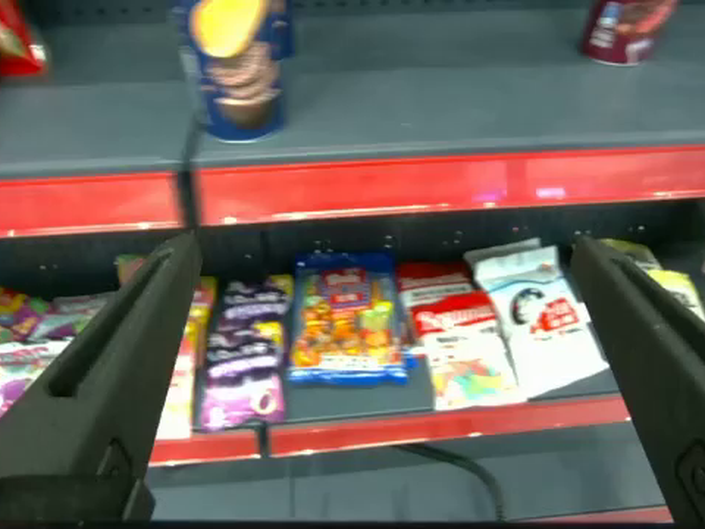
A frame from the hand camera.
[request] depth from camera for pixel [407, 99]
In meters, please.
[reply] 0.401
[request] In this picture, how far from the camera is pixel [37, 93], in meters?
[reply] 0.416
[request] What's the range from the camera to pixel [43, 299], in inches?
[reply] 32.1
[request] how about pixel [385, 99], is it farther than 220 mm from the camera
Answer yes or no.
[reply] yes
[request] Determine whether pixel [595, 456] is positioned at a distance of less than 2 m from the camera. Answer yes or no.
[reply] yes
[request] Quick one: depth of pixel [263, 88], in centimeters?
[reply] 33.2
